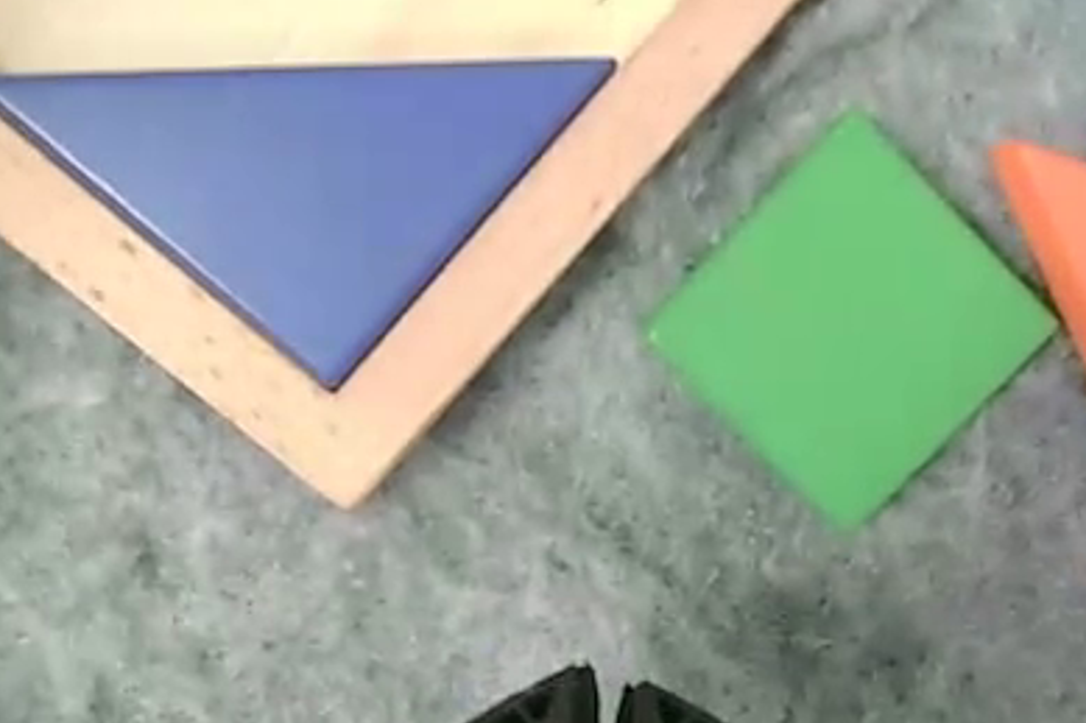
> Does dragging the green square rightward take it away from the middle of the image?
Yes
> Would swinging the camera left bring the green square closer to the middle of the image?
No
